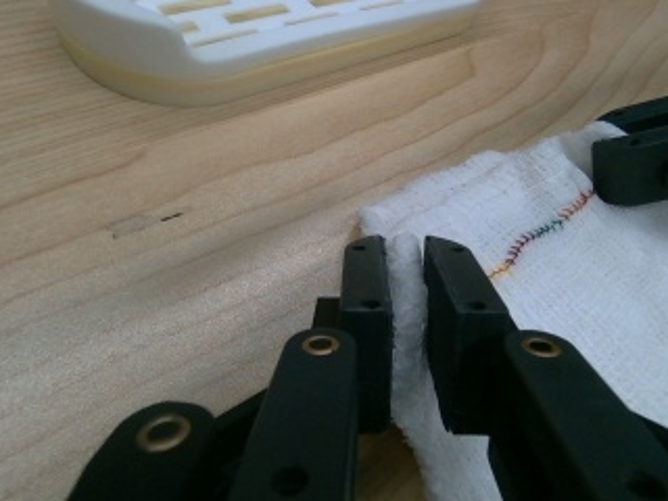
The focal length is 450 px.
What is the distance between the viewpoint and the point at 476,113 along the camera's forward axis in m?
0.16

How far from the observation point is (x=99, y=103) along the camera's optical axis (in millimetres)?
129

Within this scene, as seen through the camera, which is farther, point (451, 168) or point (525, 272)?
point (451, 168)

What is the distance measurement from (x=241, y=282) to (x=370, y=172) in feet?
0.17

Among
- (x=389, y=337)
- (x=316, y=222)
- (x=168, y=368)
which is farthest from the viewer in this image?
(x=316, y=222)

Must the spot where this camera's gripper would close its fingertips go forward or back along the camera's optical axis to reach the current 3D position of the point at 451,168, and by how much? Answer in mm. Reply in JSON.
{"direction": "forward", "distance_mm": 30}

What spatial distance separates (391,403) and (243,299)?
0.149ft

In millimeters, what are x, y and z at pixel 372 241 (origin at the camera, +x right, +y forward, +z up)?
(9, 99, 2)

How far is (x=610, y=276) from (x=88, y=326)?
12.6cm

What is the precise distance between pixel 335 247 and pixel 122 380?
58 millimetres

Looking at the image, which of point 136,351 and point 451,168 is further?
point 451,168

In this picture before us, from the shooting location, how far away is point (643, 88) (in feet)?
0.66

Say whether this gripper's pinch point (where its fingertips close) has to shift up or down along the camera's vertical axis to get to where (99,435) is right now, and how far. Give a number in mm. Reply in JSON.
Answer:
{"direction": "down", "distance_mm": 28}

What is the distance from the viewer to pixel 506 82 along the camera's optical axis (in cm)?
17.8

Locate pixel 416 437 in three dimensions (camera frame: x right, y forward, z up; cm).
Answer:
(1.6, 8.5, -3.5)

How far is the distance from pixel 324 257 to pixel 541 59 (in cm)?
14.8

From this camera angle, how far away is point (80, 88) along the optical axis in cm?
13.1

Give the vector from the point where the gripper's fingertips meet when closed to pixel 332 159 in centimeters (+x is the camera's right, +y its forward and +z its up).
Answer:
(-1.6, 2.4, 3.5)

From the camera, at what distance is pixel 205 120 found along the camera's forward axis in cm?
13.4

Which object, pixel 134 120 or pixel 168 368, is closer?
pixel 168 368

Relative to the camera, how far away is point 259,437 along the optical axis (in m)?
0.05

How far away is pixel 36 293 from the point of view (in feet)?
0.33

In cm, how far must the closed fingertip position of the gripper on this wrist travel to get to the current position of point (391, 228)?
1.3

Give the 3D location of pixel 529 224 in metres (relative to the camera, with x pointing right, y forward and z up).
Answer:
(0.054, 0.122, 0.007)

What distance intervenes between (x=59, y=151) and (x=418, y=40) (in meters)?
0.13

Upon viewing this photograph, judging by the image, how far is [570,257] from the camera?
11.7 centimetres

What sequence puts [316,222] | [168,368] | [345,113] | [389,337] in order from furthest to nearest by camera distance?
[345,113] > [316,222] > [168,368] > [389,337]
